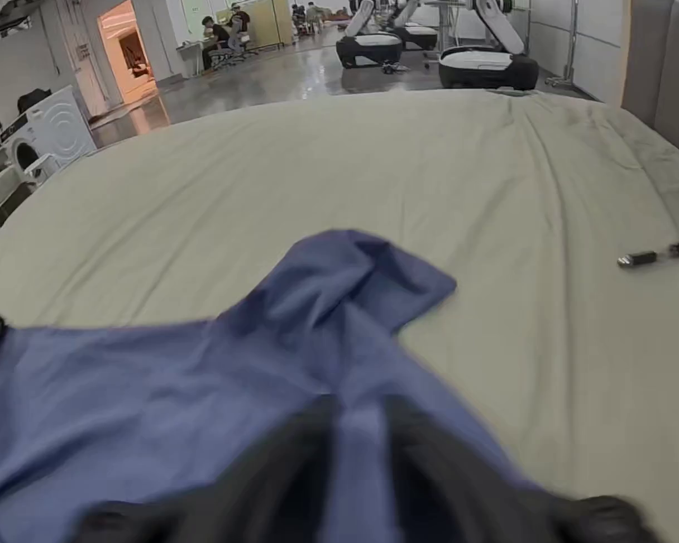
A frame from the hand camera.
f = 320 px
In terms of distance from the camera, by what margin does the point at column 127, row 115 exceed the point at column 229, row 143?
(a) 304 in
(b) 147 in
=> b
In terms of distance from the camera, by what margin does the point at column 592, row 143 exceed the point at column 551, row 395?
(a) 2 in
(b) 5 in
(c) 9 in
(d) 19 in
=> c
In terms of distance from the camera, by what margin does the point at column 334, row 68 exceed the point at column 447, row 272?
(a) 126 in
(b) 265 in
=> a
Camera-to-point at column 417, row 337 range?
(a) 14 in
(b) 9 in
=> b
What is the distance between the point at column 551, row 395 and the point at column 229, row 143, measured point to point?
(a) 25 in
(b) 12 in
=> a
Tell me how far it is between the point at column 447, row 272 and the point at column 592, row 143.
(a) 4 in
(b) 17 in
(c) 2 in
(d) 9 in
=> b
